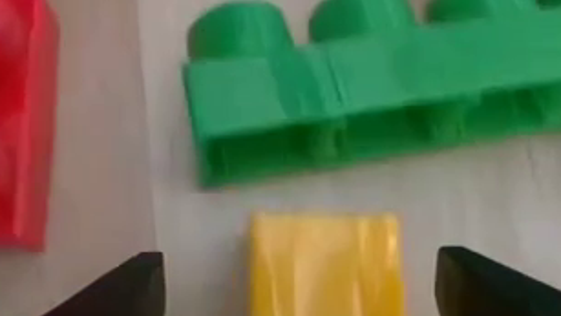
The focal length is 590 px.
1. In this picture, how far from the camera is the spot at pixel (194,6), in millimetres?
164 millimetres.
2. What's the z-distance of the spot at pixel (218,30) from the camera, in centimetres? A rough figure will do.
14 centimetres.
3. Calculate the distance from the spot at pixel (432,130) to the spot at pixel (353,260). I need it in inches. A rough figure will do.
2 inches.
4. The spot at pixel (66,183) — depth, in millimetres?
146 millimetres.
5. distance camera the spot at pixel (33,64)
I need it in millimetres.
137 millimetres.
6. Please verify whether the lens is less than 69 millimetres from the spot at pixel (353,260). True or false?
False.
